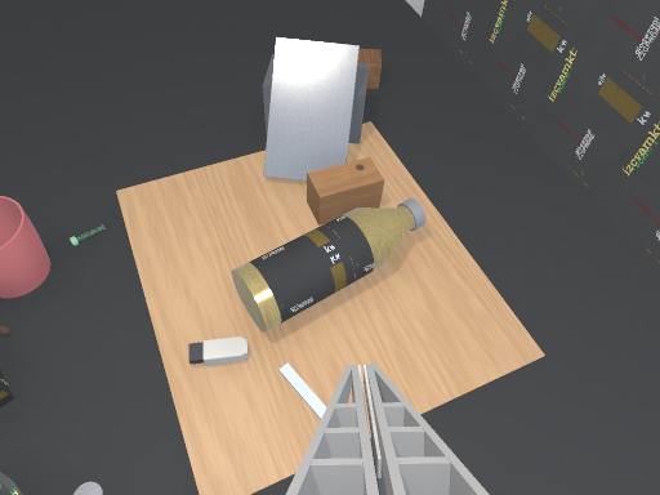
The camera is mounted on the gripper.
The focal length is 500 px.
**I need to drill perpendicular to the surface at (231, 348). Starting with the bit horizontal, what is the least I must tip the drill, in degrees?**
89 degrees

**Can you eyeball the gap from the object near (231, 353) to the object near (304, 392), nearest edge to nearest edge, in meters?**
0.029 meters

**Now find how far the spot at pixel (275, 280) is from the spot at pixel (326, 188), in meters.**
0.127 meters

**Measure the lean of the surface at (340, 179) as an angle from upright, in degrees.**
90 degrees

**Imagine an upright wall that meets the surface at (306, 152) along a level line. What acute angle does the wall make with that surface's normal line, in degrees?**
45 degrees

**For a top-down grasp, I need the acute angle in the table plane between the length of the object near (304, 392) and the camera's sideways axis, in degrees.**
48 degrees

